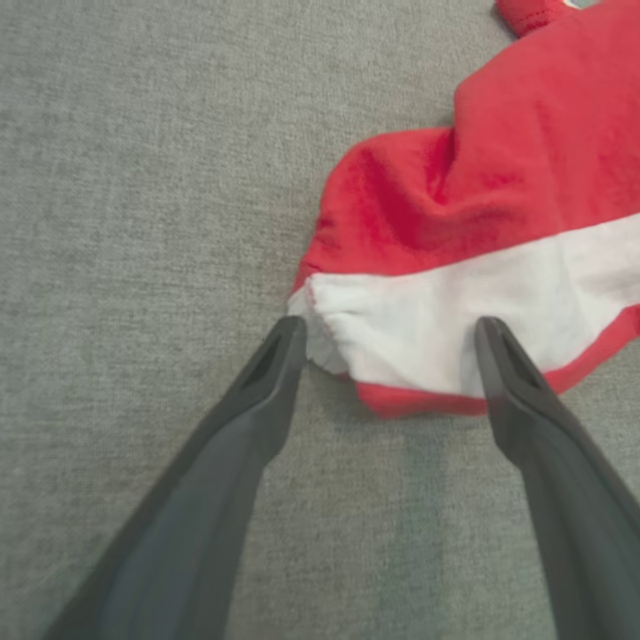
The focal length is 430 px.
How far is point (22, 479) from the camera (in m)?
0.085
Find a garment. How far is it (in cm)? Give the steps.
Location: (620, 201)
Edges: (504, 49), (619, 348)
Apparent span = sqrt((619 - 504)^2 + (348 - 49)^2) = 320 px
True span ≈ 9.8 cm
Distance from the camera = focal length * true span / apparent span = 430 * 9.8 / 320 = 13.2 cm
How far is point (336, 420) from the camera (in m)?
0.112
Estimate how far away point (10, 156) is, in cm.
10.3
